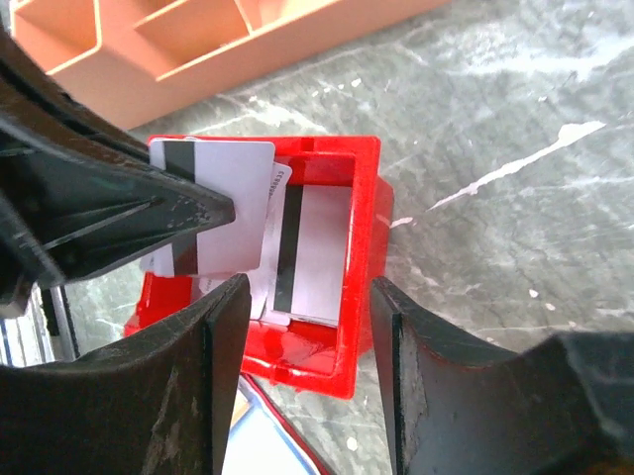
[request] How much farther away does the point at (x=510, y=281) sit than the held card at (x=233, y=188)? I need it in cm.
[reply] 3.3 cm more distance.
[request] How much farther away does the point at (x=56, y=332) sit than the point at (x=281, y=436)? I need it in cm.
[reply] 10.3 cm more distance.
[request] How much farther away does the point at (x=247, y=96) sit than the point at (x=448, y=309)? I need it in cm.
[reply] 6.7 cm more distance.
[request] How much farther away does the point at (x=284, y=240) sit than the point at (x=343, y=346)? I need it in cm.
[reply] 8.8 cm more distance.
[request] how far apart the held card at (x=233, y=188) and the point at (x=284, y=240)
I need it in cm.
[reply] It's about 8.0 cm.
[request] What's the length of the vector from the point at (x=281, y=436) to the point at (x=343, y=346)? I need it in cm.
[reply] It's about 13.3 cm.
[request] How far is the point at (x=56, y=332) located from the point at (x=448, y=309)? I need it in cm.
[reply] 35.9 cm or so.
